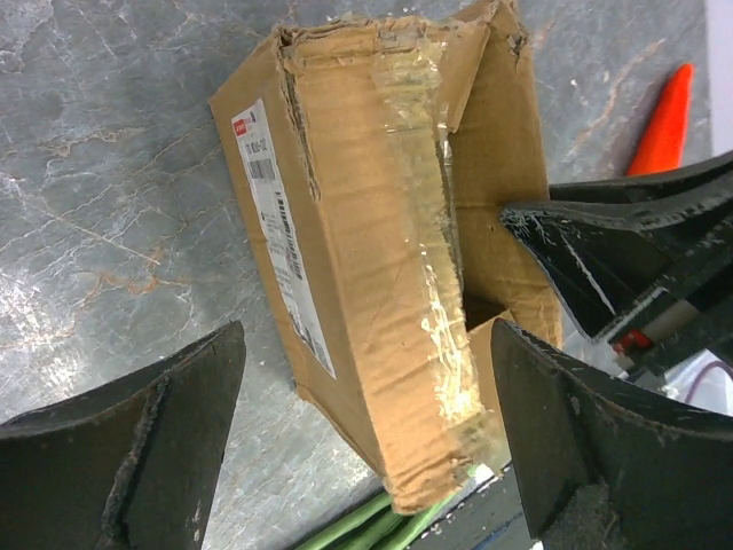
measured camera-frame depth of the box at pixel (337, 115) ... 159 millimetres
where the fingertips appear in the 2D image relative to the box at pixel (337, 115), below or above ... below
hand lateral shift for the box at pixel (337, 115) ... left 10 millimetres
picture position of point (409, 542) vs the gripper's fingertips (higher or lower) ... lower
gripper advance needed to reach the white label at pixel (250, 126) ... 98 millimetres
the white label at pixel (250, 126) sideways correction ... left 52 millimetres
